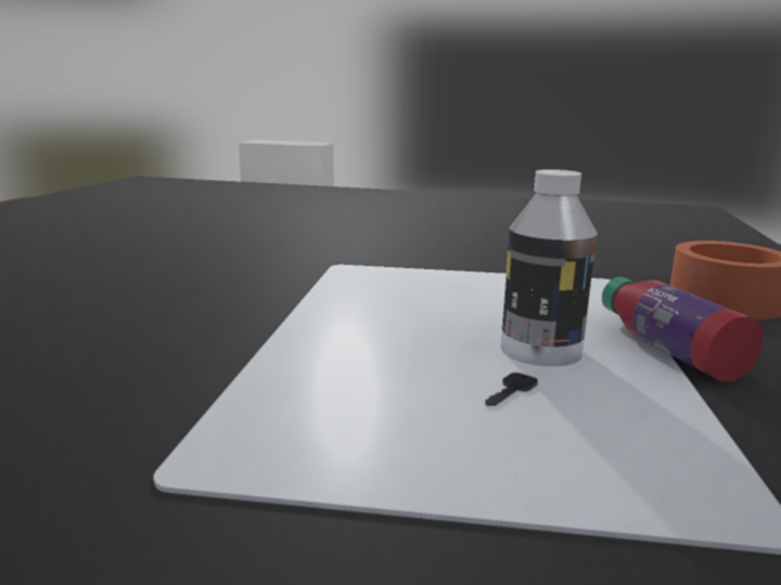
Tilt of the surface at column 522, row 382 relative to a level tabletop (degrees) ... 1°
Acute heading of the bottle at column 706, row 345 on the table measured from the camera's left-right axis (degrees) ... 72°
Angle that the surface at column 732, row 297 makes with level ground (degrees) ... 90°
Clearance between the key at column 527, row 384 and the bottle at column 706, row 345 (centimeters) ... 10.6 cm
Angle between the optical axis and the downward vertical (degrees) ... 72°
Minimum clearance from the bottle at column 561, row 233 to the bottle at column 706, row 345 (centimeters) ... 4.2 cm
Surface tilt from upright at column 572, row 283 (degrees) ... 0°
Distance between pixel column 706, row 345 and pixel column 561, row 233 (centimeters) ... 11.9 cm
